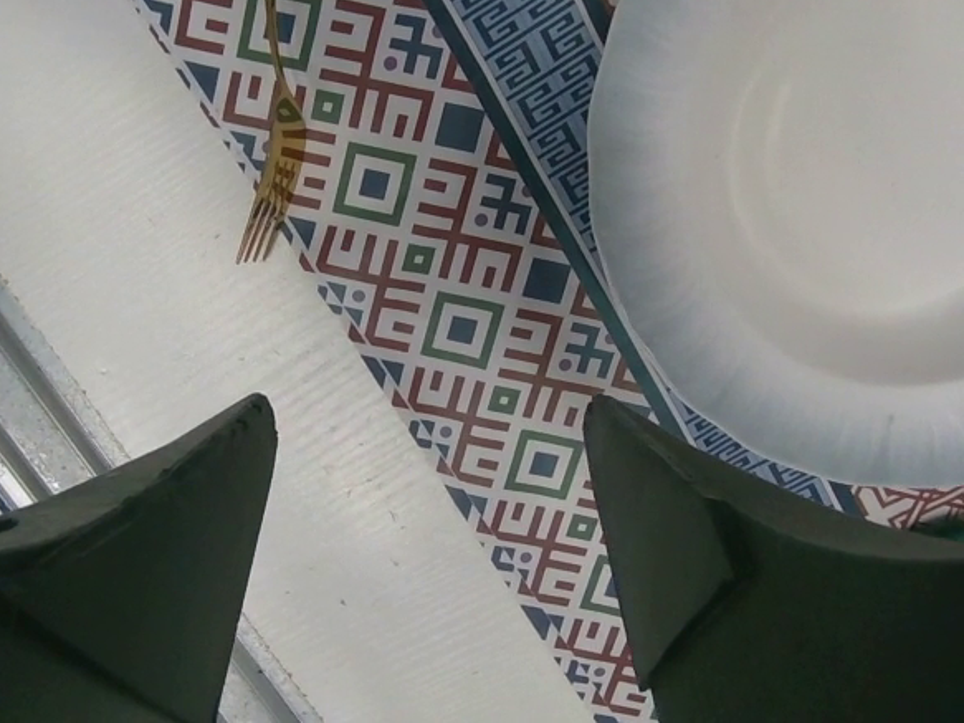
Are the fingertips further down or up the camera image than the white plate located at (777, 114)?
Down
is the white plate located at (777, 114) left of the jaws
No
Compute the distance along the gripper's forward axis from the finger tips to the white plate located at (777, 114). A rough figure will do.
Roughly 11 cm
